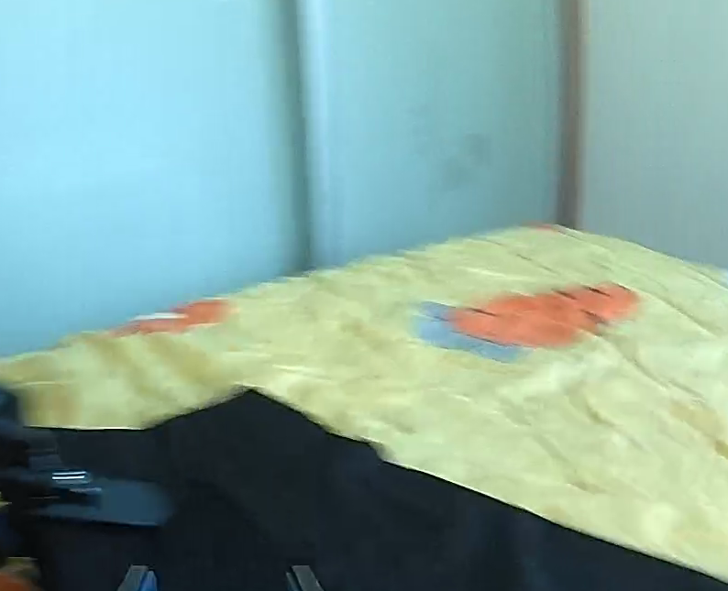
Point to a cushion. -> not in the image
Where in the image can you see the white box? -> not in view
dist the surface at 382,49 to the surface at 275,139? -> 25.0 cm
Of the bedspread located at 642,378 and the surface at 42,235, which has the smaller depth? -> the bedspread located at 642,378
